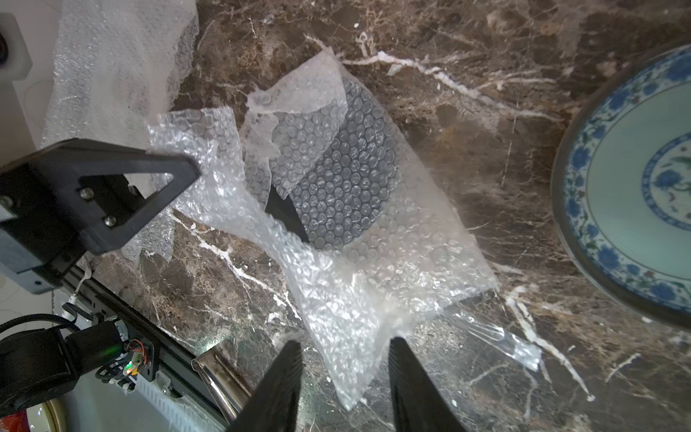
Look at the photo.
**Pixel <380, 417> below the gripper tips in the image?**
yes

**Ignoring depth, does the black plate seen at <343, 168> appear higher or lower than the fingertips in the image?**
higher

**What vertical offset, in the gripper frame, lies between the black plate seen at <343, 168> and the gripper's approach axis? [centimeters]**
up: 3.2

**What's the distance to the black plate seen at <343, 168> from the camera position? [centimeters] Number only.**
19.3

